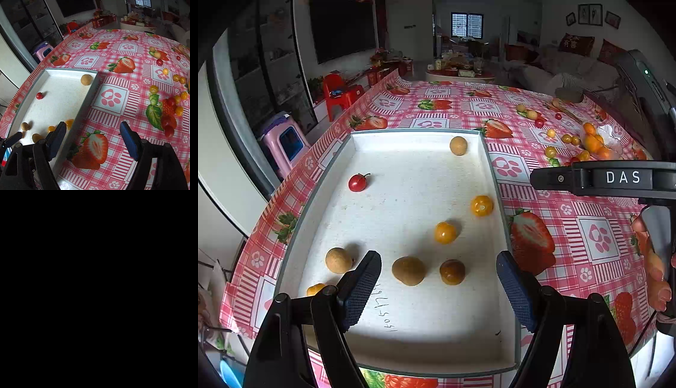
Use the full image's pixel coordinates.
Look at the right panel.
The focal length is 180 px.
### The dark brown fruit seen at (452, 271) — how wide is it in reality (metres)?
0.022 metres

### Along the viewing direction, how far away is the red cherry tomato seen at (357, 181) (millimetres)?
212 millimetres

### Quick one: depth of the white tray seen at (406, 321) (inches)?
5.2 inches

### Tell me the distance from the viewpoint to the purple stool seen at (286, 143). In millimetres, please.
936 millimetres

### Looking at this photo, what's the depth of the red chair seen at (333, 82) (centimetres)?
145.2 centimetres

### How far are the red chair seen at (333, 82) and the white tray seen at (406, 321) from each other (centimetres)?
225.9 centimetres

